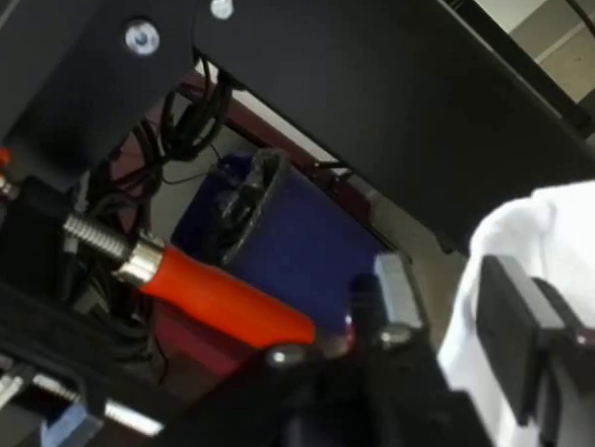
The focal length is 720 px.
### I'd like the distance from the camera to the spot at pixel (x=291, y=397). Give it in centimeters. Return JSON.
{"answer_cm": 11.1}

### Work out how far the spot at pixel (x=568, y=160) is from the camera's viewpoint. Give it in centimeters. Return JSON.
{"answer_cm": 30.4}

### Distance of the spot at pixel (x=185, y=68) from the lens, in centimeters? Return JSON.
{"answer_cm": 25.3}

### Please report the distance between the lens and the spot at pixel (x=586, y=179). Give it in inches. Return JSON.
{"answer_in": 12.2}

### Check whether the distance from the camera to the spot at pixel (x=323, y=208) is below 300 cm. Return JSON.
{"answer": true}

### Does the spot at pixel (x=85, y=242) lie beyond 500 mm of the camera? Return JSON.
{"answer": false}

